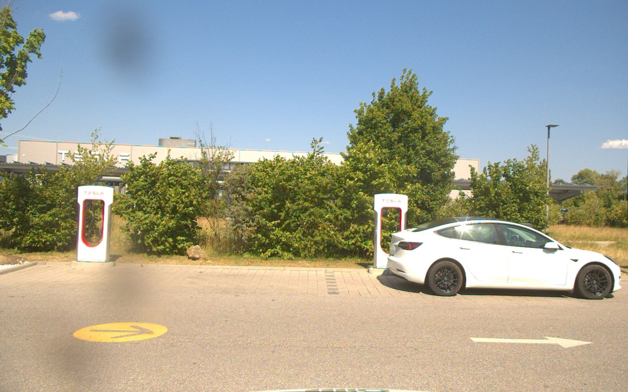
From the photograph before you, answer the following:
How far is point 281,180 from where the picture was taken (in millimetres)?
14103

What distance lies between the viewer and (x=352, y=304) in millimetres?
8476

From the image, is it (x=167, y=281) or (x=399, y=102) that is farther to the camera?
(x=399, y=102)

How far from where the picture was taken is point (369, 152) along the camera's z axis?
15.0 m

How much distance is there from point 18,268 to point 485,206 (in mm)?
11916

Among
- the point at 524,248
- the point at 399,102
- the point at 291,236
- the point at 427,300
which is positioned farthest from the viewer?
the point at 399,102

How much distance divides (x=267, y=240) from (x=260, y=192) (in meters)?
1.27

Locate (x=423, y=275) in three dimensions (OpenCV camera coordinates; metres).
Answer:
(1.99, 1.51, 10.08)

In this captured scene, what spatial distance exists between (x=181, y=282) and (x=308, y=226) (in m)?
5.41

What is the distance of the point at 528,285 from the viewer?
33.2 feet

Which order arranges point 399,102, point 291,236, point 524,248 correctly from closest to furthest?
point 524,248
point 291,236
point 399,102

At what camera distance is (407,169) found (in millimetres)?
14852

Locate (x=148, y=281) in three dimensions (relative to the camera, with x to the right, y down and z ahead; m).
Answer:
(-3.43, 1.70, 10.59)

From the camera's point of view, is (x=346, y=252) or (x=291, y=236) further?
(x=346, y=252)

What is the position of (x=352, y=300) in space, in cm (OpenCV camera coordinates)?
(56, 176, 901)

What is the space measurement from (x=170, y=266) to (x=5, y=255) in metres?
4.69

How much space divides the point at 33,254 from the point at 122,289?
596 centimetres

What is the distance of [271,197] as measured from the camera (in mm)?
14482

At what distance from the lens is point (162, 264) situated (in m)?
12.6

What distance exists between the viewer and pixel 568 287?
33.2 feet

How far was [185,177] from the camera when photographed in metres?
15.1

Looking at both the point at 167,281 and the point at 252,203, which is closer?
the point at 167,281

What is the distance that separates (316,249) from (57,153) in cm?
6881
